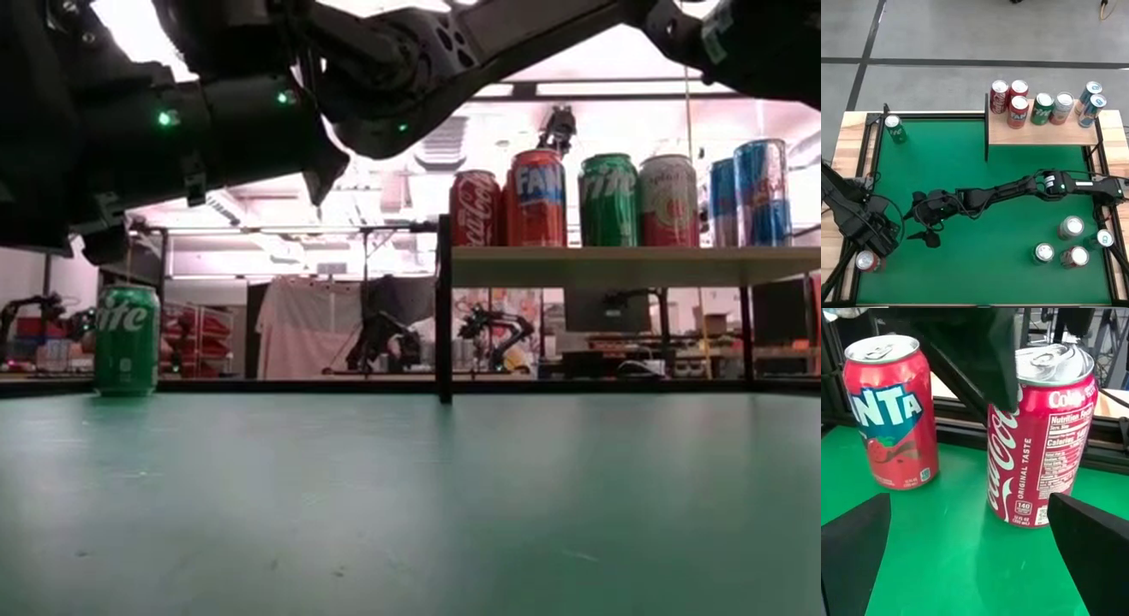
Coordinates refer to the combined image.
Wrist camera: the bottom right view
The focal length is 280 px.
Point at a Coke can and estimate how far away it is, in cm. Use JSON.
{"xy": [1041, 444], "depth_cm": 16.3}
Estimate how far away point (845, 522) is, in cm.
7.8
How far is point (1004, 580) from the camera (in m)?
0.188
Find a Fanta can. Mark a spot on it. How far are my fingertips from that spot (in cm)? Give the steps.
Where the fingertips would meet: at (976, 507), depth ~ 10.9 cm
Fanta can: at (891, 410), depth ~ 19.8 cm
Ahead = object depth - fingertip depth = 19.8 - 10.9 = 8.9 cm
Right of the fingertips ~ -5.2 cm
Down from the fingertips ~ -5.4 cm
Straight-line distance = sqrt(ahead**2 + right**2 + down**2) = sqrt(8.9**2 + (-5.2)**2 + (-5.4)**2) = 11.6 cm
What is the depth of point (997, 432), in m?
0.174
